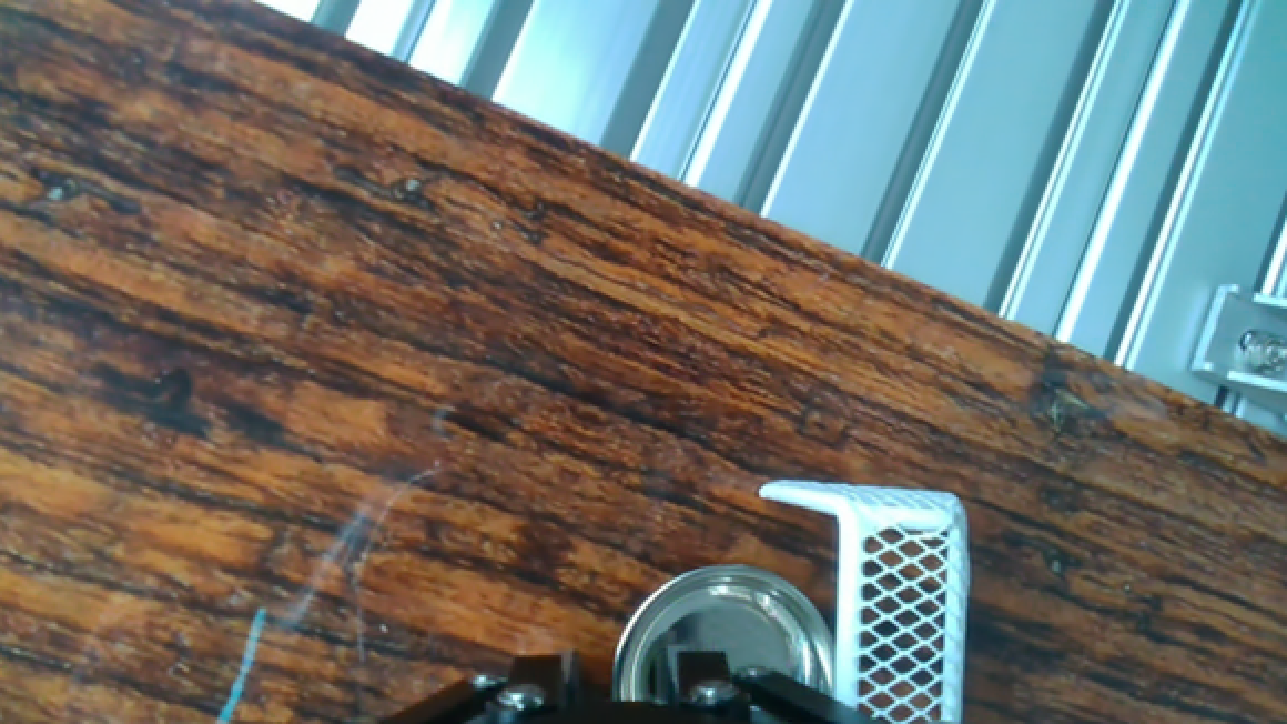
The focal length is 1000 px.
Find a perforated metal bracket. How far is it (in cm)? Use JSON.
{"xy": [1261, 354], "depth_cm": 30.2}
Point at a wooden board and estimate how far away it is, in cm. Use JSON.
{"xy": [382, 376], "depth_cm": 26.2}
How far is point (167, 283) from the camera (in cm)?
25.3
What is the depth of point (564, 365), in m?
0.271
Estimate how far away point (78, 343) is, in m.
0.249
